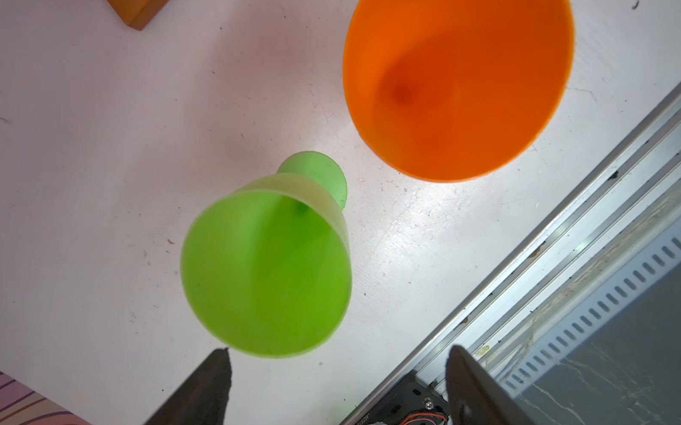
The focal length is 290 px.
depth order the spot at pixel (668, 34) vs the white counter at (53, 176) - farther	the white counter at (53, 176)
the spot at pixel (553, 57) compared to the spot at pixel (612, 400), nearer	the spot at pixel (553, 57)
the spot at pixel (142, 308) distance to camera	339 millimeters
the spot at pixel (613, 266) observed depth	304 millimeters
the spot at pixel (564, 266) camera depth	309 millimeters
